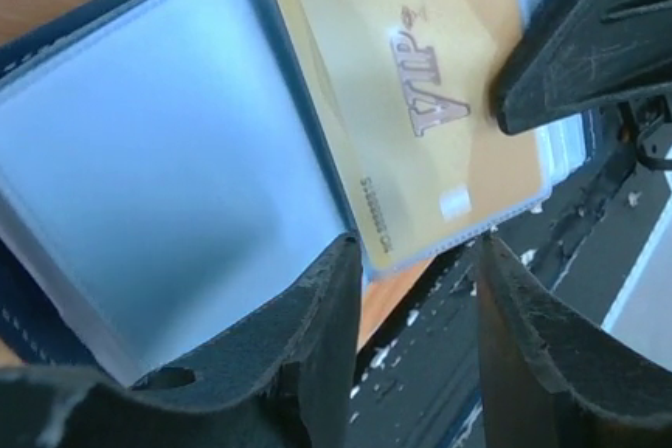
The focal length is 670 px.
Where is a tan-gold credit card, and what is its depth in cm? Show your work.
Location: (401, 10)
Edges: (320, 120), (506, 55)
Span in the image = √((506 − 320)² + (120 − 55)²) = 197 px
True span ≈ 4.9 cm
Depth = focal length × true span ÷ span in the image = 670 × 4.9 ÷ 197 = 16.7 cm
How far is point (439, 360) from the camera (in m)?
0.303
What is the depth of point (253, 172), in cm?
15.1
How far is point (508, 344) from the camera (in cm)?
9.2
